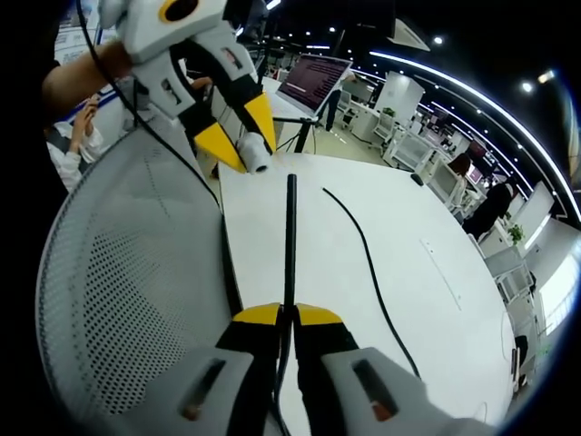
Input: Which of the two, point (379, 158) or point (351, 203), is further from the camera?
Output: It would be point (379, 158).
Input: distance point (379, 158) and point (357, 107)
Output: Just about 61.4 inches.
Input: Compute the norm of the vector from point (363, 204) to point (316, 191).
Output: roughly 6.2 inches
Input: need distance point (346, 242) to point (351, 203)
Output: The distance is about 6.7 inches.
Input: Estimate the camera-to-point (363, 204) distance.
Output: Around 22.0 inches.
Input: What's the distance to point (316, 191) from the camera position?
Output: 21.0 inches from the camera.
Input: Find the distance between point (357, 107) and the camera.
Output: 157.9 inches from the camera.
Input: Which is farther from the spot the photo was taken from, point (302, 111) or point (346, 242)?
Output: Farther: point (302, 111)
